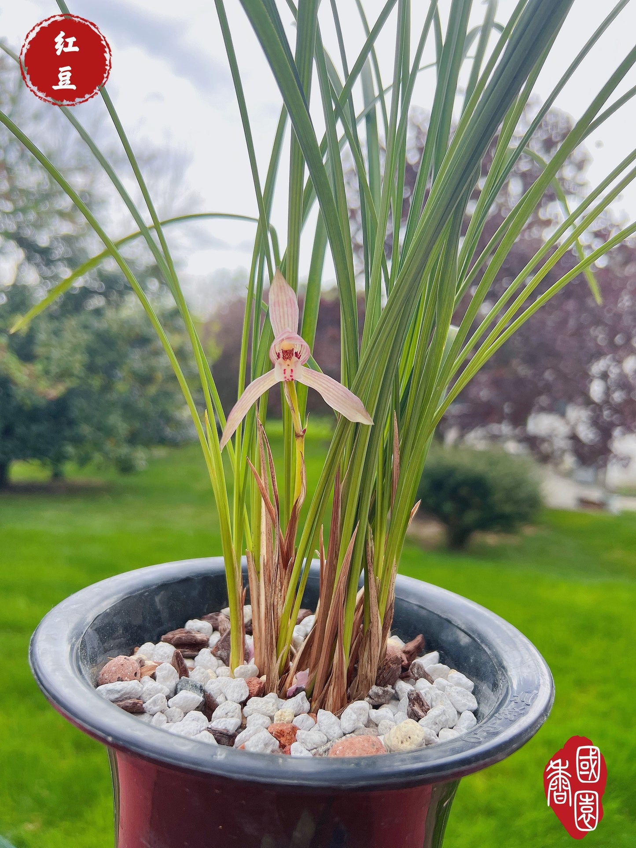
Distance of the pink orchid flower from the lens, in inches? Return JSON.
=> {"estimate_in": 13.1}
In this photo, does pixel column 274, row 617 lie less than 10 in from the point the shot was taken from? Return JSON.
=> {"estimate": false}
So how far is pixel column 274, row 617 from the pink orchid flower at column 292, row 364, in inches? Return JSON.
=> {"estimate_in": 4.8}
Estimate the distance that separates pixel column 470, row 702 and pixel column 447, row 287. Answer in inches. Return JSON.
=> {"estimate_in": 7.5}
